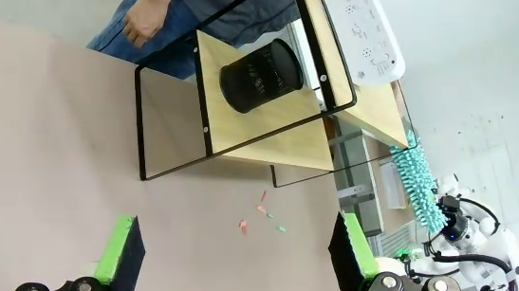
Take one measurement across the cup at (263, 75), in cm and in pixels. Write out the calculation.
Physical size ≈ 12.2 cm
Edge pixels: (223, 96), (297, 59)
Size in the image = sqrt((297 - 223)^2 + (96 - 59)^2) = 83 px
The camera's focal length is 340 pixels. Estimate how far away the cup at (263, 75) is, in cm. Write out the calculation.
Depth = focal length * physical size / size in the image = 340 * 12.2 / 83 = 50.0 cm
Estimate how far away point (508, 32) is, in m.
2.404
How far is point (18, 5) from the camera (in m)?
1.335
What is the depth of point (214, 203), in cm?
66.1
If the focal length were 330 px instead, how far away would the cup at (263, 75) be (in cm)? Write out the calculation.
Depth = focal length * physical size / size in the image = 330 * 12.2 / 83 = 48.5 cm
